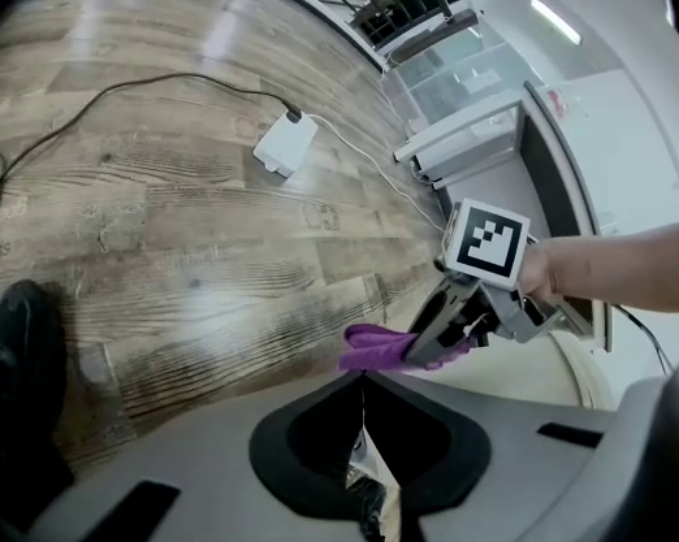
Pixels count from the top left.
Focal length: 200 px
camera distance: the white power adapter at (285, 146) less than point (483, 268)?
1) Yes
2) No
2
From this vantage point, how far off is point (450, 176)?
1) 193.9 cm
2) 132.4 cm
2
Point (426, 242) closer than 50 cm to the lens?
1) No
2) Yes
1
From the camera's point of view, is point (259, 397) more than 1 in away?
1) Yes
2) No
1
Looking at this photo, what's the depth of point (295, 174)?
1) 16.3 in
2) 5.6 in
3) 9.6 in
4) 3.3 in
1
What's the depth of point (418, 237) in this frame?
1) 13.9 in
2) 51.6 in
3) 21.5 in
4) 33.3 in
4
